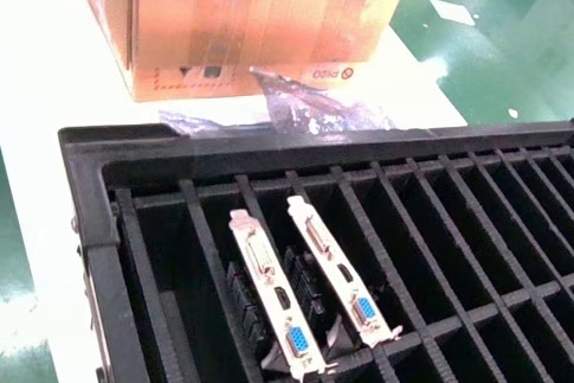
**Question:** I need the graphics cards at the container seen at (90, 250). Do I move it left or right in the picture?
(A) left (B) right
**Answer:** A

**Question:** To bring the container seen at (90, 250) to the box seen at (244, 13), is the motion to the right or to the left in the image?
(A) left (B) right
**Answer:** B

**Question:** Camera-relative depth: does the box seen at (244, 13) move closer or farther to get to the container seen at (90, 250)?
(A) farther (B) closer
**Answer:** B

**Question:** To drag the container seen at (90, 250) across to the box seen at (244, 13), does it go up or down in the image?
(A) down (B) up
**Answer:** B

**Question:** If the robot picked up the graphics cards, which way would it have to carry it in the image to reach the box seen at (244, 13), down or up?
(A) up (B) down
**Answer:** A

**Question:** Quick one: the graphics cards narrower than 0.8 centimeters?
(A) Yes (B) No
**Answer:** B

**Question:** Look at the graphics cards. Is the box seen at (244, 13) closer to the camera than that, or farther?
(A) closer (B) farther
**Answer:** B

